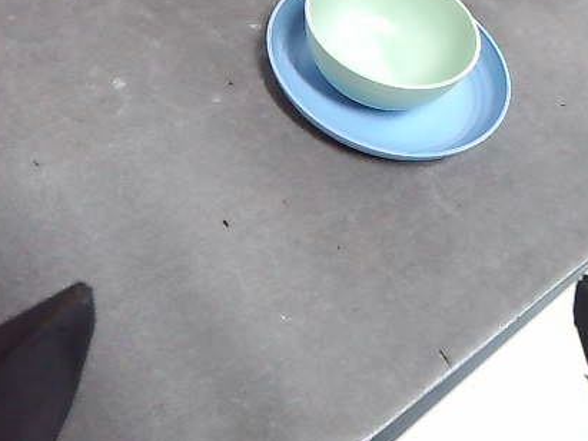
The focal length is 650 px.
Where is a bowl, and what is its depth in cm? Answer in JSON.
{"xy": [394, 39], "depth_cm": 54.6}
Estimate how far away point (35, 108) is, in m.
0.437
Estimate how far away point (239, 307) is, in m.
0.384
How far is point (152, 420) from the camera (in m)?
0.336
